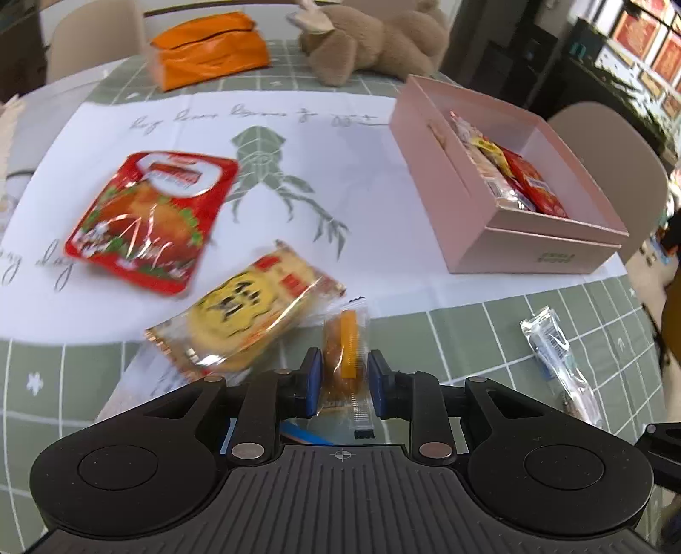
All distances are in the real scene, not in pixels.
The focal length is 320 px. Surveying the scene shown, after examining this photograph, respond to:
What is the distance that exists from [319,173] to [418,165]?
0.286 ft

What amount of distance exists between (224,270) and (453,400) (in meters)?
0.154

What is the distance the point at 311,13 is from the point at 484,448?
0.467 m

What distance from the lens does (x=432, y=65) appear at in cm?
40.2

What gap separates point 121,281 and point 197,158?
115 mm

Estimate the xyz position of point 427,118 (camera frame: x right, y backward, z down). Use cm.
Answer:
(7.3, -23.9, -13.9)

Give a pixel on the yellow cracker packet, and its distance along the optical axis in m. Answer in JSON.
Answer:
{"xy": [251, 324], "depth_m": 0.150}

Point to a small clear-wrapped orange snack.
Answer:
(346, 356)

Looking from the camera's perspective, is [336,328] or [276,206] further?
[276,206]

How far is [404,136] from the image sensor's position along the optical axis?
0.283 m

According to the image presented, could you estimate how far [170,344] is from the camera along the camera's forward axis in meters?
0.136

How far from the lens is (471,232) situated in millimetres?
195

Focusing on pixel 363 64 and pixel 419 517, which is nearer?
pixel 419 517

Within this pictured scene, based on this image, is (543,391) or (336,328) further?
(543,391)

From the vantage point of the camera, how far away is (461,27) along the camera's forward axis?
2.102 metres

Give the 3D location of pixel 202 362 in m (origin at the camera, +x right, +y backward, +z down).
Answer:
(-0.064, -0.135, 0.038)

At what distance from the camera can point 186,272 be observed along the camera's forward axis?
17.9cm

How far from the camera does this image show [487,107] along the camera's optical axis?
0.987 ft

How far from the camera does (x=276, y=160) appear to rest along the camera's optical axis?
0.834ft
